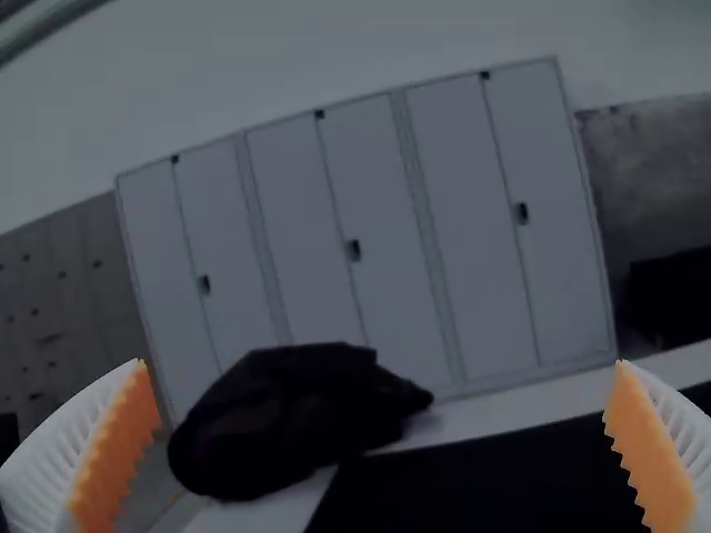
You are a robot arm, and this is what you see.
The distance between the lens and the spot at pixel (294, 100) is two hundred thirty centimetres.
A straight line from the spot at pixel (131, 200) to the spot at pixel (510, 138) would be one hundred thirty-four centimetres long.
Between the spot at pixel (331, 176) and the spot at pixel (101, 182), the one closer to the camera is the spot at pixel (331, 176).
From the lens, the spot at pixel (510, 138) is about one hundred ninety-one centimetres away.
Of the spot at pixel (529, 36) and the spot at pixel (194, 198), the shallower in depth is the spot at pixel (194, 198).
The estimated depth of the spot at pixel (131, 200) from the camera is two hundred two centimetres.
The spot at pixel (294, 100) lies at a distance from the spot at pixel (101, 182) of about ninety-one centimetres.
